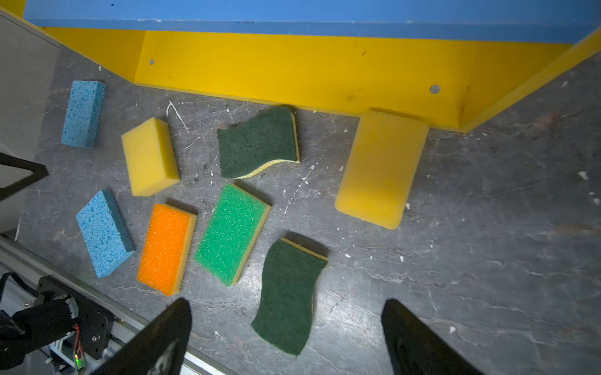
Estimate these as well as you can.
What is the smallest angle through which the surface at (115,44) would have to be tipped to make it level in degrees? 87 degrees
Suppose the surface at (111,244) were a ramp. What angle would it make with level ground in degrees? 0 degrees
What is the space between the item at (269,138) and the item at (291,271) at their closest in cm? 8.4 cm
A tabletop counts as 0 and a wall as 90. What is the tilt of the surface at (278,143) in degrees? 3 degrees
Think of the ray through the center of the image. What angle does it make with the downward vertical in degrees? 14 degrees
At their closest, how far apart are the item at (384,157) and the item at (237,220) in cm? 8.7 cm
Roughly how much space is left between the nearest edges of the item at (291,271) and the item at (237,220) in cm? 2.5 cm
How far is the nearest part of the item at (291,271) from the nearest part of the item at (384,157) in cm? 5.4 cm
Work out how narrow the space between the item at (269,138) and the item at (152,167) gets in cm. 8.1 cm
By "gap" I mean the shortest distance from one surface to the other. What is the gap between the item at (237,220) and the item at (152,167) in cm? 8.4 cm
